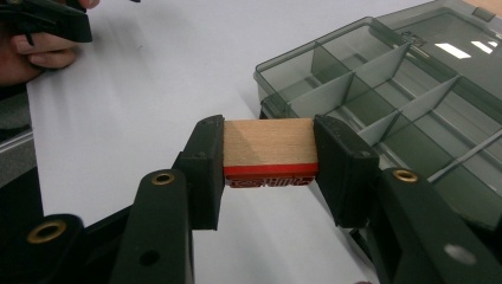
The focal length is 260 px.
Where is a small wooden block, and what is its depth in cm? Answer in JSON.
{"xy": [269, 144], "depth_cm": 9.4}
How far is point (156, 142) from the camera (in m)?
0.234
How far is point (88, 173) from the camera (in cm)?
22.3
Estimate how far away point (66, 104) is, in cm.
26.7
